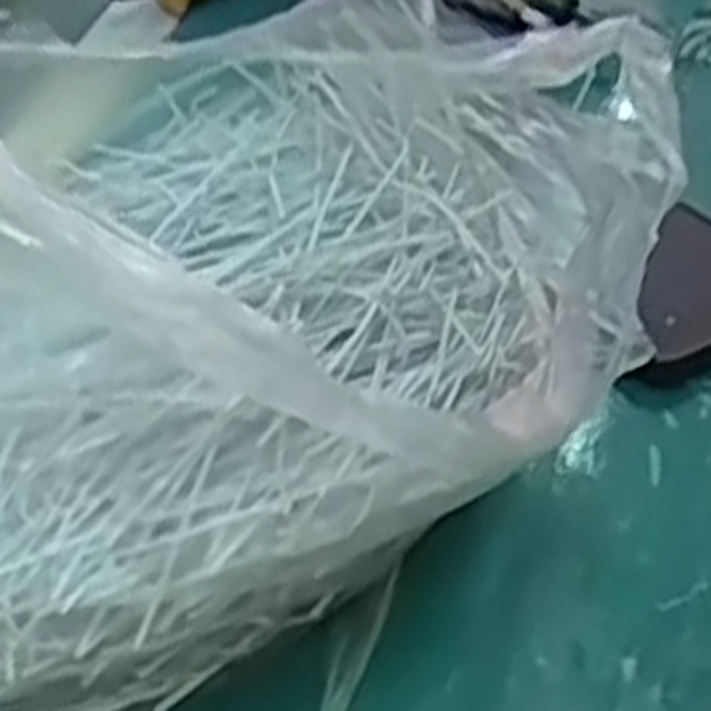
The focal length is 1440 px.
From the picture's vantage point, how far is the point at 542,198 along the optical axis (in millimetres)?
442

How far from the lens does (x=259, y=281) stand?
14.99 inches

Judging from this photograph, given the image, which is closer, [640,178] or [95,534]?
[95,534]

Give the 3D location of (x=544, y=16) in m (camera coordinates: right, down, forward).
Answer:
(0.085, -0.152, 0.669)

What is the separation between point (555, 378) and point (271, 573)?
0.109 m

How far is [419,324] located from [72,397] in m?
0.098

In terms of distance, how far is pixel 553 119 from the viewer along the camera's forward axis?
45.5 cm

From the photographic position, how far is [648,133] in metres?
0.447

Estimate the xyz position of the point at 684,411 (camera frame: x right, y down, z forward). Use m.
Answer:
(0.104, 0.018, 0.464)

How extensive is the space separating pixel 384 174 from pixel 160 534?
0.441 ft

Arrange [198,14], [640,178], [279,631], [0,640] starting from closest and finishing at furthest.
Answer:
[0,640], [279,631], [640,178], [198,14]

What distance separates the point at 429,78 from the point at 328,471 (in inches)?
5.60

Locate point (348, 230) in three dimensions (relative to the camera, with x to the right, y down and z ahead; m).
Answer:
(-0.002, -0.035, 0.406)

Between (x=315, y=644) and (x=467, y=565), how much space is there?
49mm

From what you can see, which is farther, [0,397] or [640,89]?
[640,89]

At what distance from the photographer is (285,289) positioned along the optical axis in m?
0.375

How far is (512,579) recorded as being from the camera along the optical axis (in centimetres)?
39.6

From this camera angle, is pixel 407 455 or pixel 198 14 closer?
pixel 407 455

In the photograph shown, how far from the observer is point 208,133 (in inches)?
18.36

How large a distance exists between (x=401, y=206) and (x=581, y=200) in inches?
2.46

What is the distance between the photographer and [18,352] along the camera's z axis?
350 millimetres

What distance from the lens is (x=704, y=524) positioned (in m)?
0.420

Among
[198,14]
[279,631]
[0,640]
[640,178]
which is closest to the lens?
[0,640]
